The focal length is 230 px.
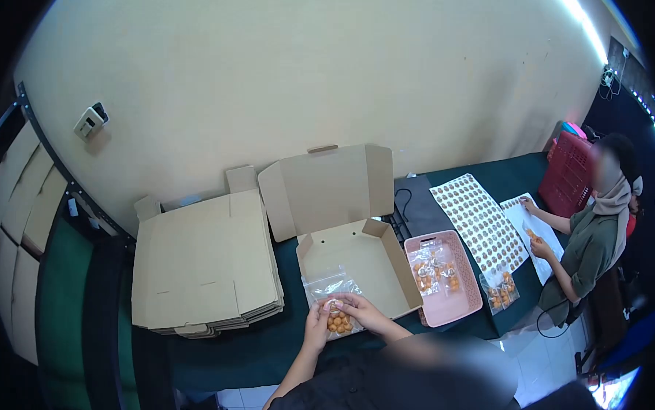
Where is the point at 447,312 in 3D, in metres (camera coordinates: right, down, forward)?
(0.400, 0.353, 0.606)

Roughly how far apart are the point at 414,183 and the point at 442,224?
0.759ft

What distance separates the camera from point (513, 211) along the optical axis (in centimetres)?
85.1

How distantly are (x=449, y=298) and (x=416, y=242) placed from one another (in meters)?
0.242

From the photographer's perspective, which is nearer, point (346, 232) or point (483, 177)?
point (346, 232)

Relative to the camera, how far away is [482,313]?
566 mm

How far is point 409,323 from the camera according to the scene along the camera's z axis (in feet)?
2.032

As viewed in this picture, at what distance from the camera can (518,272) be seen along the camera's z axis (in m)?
0.652

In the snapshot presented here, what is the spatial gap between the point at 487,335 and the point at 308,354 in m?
0.619

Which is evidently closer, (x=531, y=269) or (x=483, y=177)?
(x=531, y=269)

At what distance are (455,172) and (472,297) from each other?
0.627 meters

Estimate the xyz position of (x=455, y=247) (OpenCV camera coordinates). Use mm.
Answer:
(487, 160, 749)

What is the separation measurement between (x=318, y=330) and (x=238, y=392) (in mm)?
1189

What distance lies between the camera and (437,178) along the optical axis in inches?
37.62

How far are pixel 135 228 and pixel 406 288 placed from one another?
38.66 inches

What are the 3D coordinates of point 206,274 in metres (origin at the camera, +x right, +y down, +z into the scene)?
(-0.311, 0.176, 0.497)

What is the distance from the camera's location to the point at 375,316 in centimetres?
41.9

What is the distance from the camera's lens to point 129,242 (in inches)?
25.10

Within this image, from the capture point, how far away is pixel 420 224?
2.625ft

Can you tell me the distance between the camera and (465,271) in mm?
675
